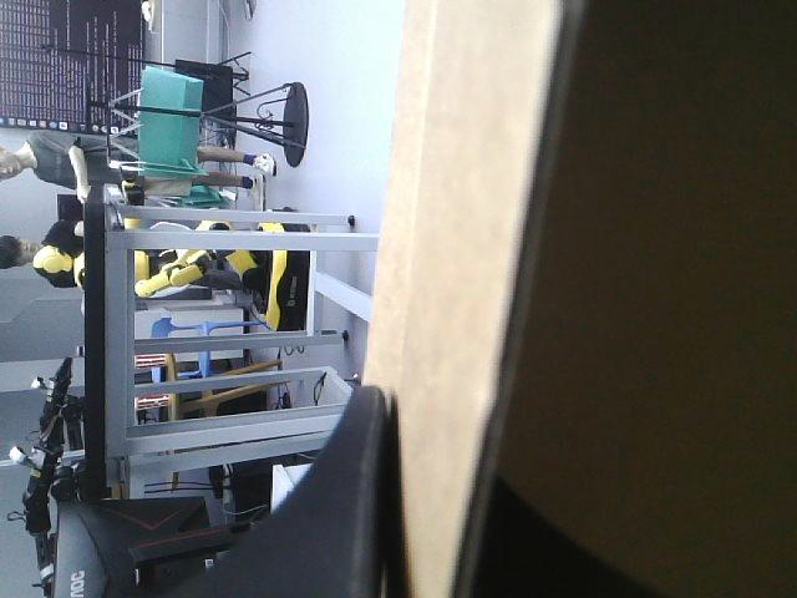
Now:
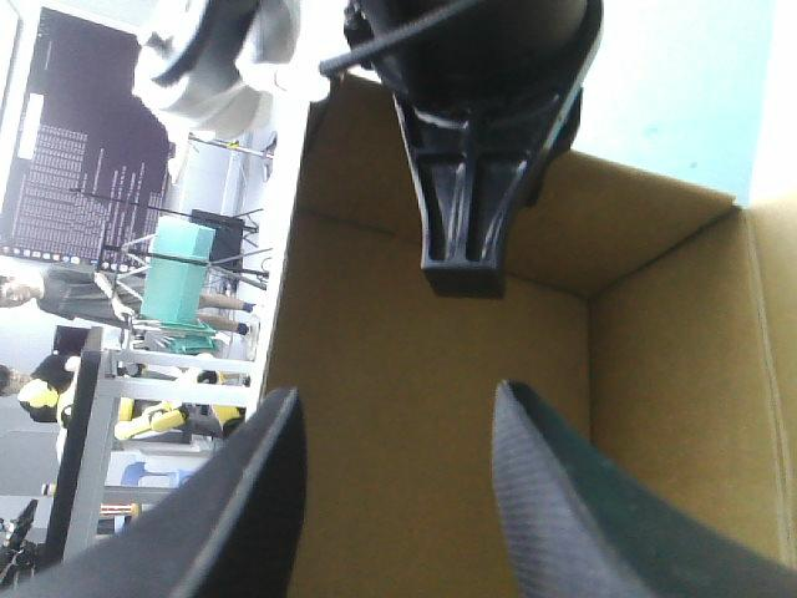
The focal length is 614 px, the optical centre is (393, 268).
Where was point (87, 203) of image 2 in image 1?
[64, 62]
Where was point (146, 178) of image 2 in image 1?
[121, 29]
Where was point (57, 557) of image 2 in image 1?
[99, 406]
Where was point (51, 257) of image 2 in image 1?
[38, 124]
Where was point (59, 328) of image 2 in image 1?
[60, 197]
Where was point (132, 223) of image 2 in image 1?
[115, 80]
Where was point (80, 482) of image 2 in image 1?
[108, 334]
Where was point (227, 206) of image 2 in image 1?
[211, 53]
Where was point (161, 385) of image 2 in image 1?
[174, 235]
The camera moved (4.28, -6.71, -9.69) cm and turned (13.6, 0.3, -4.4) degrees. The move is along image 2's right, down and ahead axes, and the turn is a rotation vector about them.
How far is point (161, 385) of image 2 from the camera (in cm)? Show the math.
In image 1: (174, 235)
Lens distortion: small
With the camera's turn undone = (174, 235) rotated by (-13.6, -0.3, 4.4) degrees = (165, 365)
Parallax in y = 365 - 385 = -20 px
Pixels from centre = 365 - 268 = 97 px
Depth = (focal length * move down - pixels from centre * move ahead) / parallax = (614 * (-6.71) - 97 * (-9.69)) / (-20) = (-4119.94 - (-939.93)) / (-20) = -3180.01 / (-20) = 159.0 cm
